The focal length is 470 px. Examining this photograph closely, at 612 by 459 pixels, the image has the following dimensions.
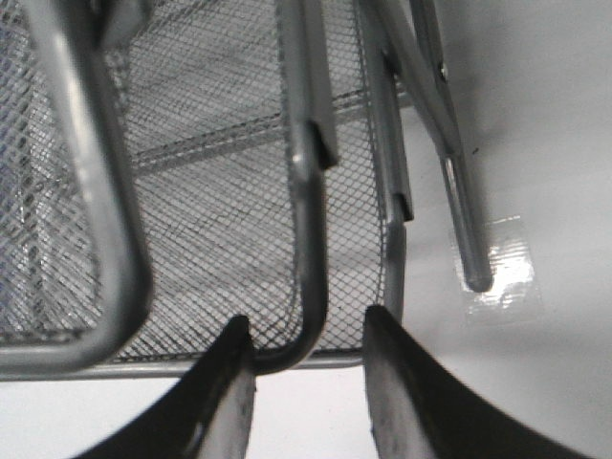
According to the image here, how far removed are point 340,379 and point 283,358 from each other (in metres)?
0.112

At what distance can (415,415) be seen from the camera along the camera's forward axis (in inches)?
2.73

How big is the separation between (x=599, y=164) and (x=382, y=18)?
114 mm

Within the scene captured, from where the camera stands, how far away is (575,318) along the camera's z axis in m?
0.184

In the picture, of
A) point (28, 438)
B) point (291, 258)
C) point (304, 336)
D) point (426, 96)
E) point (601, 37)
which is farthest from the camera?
point (28, 438)

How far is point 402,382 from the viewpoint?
79 mm

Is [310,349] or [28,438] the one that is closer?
[310,349]

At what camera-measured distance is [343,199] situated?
0.237m

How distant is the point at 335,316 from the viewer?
0.755 ft

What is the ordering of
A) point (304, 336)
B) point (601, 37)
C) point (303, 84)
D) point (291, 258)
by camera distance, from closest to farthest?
point (303, 84) < point (304, 336) < point (601, 37) < point (291, 258)

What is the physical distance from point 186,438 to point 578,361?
0.169m

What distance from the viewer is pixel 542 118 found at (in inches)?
7.86

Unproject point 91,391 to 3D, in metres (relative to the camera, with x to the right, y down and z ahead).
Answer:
(-0.135, 0.110, 0.302)

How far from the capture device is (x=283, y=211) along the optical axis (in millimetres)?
249

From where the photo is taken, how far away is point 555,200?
7.60 inches

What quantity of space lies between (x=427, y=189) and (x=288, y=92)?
0.449 ft

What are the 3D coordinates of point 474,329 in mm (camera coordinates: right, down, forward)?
(72, 47, 200)

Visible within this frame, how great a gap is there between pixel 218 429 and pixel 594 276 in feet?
0.549

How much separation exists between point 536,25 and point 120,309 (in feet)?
0.695

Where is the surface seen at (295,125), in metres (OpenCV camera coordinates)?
(-0.001, -0.018, 0.093)

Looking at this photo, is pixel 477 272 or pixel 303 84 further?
pixel 477 272

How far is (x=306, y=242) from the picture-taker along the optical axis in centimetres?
10.2

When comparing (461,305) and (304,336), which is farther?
(461,305)
